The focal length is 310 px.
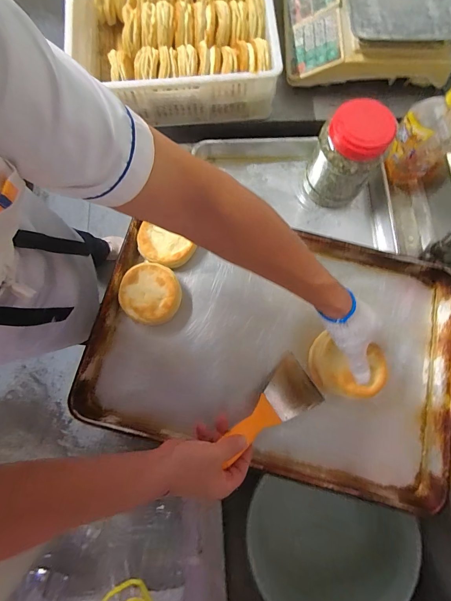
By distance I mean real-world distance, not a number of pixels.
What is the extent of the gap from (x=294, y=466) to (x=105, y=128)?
537 mm

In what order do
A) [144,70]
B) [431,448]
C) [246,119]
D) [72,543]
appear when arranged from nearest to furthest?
[431,448], [144,70], [246,119], [72,543]

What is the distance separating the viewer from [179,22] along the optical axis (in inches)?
23.67

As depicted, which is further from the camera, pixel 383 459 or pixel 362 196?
pixel 362 196

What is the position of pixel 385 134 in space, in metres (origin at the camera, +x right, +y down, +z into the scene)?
(0.262, -0.273, 0.487)

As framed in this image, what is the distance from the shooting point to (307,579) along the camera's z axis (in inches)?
25.99

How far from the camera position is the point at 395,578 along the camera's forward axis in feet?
2.06

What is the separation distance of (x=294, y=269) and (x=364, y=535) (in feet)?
2.12

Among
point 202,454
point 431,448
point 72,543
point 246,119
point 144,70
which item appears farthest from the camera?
point 72,543

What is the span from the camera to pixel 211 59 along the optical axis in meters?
0.59

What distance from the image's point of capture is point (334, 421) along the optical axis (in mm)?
560

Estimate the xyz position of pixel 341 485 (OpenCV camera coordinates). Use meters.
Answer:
(0.181, 0.285, 0.497)

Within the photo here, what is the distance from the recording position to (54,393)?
1422mm

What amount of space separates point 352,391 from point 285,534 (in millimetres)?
425

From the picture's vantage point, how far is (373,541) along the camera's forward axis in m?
0.67

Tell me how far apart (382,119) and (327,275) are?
1.045 ft

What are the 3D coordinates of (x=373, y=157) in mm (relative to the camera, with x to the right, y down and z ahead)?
(255, -248, 513)

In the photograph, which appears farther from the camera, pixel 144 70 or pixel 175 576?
pixel 175 576

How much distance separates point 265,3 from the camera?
0.62 meters

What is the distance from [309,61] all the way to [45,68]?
0.65 meters

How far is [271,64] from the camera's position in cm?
58.3

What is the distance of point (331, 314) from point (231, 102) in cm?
49.8
